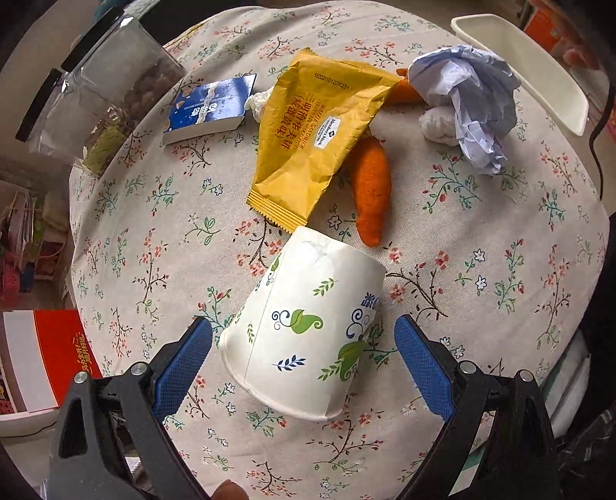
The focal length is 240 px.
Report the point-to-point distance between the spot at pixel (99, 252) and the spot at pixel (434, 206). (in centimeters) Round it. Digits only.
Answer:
35
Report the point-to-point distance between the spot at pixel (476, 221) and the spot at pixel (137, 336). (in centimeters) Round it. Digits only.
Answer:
30
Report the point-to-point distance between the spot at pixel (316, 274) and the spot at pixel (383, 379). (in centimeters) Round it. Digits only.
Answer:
9
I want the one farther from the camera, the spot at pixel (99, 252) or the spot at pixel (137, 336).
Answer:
spot at pixel (99, 252)
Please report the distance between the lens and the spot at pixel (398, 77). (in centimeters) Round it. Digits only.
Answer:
11
